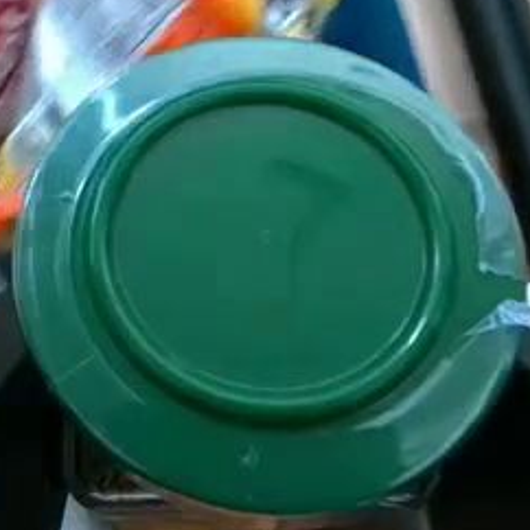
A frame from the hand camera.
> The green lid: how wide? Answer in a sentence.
I'd say 4.6cm.
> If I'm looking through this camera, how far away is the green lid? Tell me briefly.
Approximately 6.4cm.
